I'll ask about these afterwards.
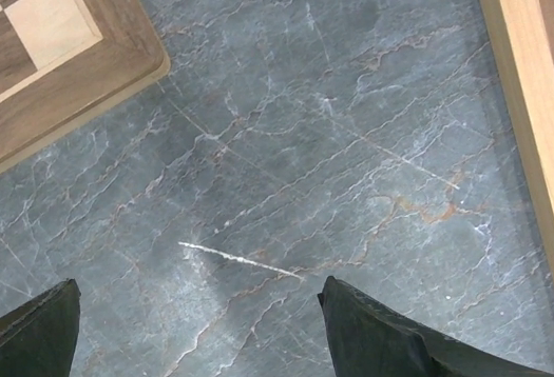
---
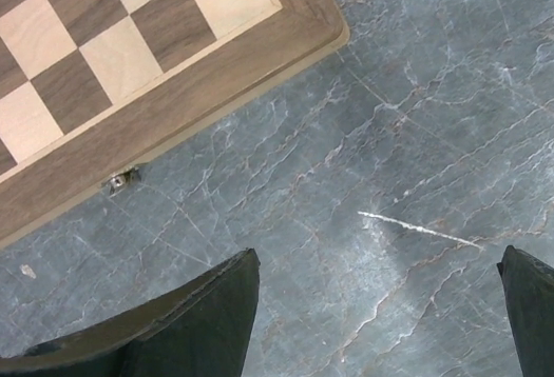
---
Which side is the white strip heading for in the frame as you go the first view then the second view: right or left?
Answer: right
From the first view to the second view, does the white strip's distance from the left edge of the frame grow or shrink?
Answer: grow
